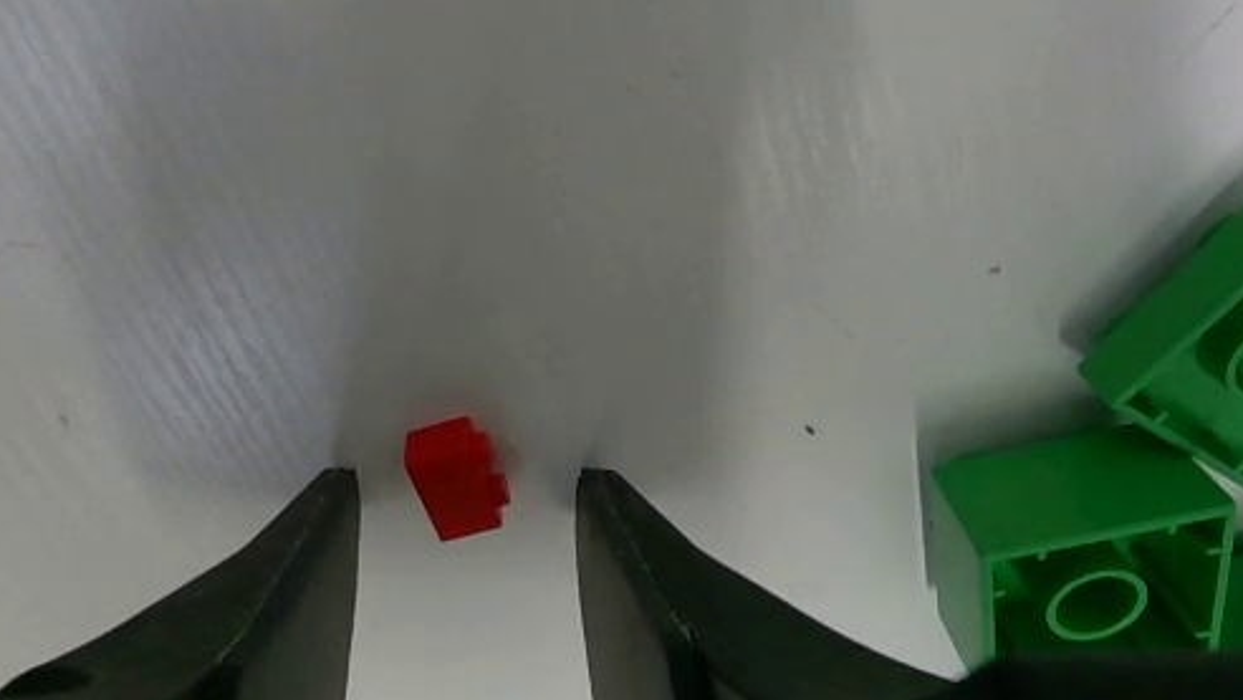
length of the red lego: 0.017 metres
the red lego span across: 0.012 metres
